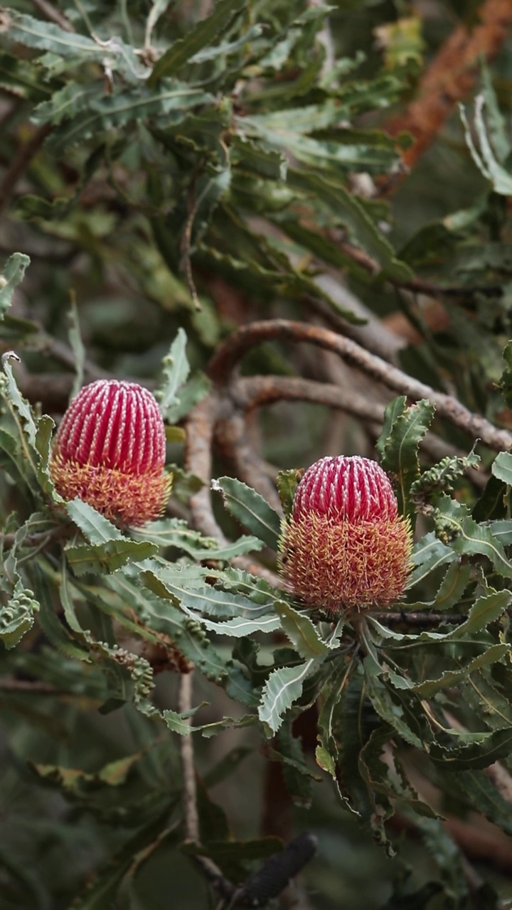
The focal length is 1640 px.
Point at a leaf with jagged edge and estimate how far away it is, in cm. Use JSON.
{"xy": [125, 111], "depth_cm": 122.3}
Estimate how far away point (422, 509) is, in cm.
101.9
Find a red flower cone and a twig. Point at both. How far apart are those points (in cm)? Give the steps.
Red flower cone: at (345, 537), depth ≈ 98.5 cm
Twig: at (203, 470), depth ≈ 125.7 cm
Difference in the image plane ≈ 10.1 cm
Depth difference = 125.7 - 98.5 = 27.2 cm
Distance = √(difference in the image plane² + depth difference²) = √(10.1² + 27.2²) = 29.0 cm
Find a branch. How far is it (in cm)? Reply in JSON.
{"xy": [188, 763], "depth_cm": 126.8}
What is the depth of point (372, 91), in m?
1.327
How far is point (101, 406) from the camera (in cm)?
105.8
